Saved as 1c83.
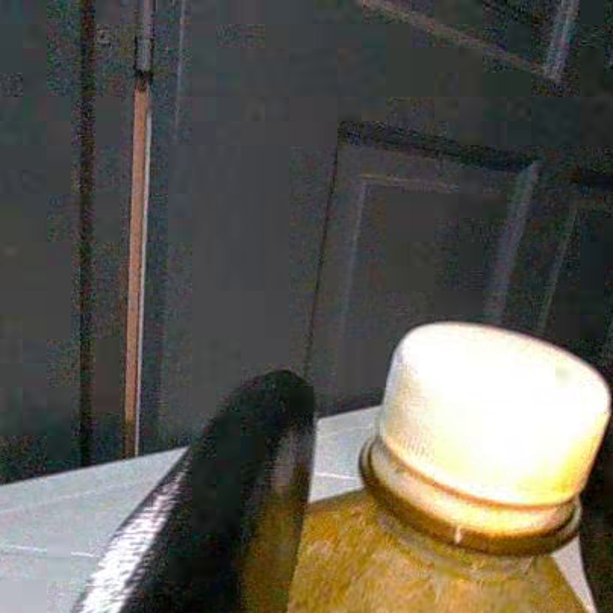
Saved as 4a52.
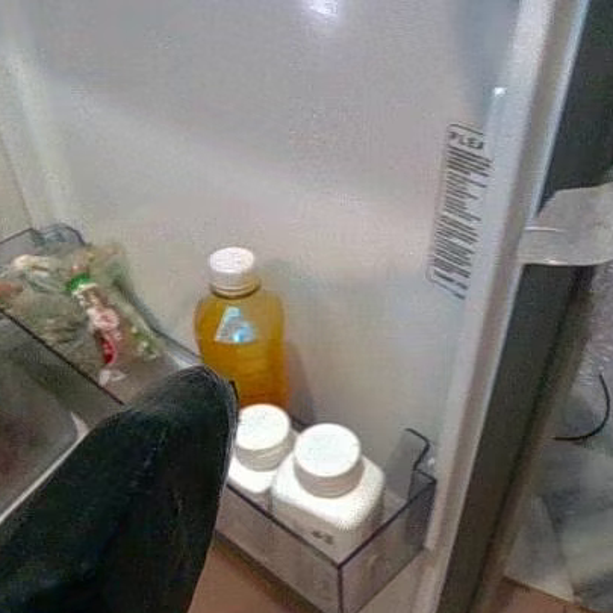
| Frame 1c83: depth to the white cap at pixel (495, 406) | 2.8 inches. |
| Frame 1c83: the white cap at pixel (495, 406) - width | 1.1 inches. |
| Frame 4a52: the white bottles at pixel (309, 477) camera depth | 14.6 inches. |
